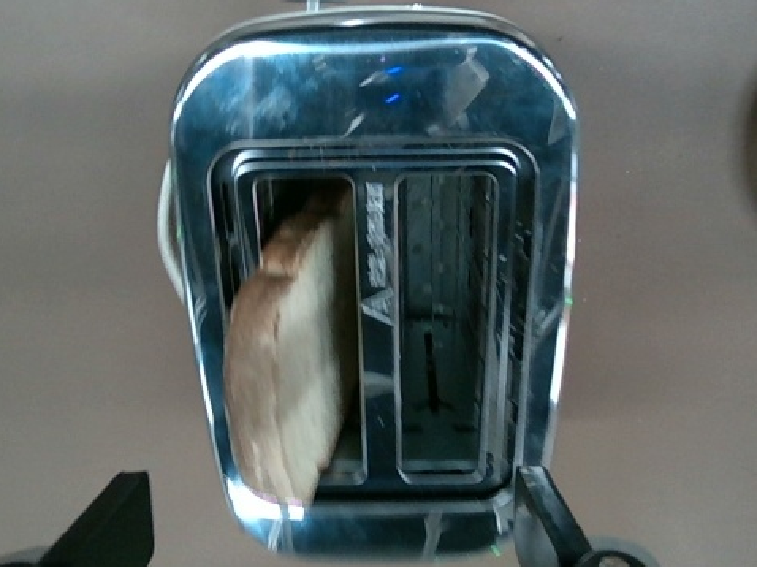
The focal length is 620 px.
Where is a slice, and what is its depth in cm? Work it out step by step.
Position in the image: (290, 365)
Edge pixels: (289, 217), (289, 507)
Size in the image = 507 − 217 = 290 px
Physical size ≈ 11.0 cm
Depth = focal length × physical size / size in the image = 620 × 11.0 / 290 = 23.5 cm
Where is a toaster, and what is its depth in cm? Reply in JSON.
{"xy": [374, 100], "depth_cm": 20.9}
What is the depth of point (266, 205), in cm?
23.1
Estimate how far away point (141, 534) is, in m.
0.145
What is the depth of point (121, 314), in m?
0.450
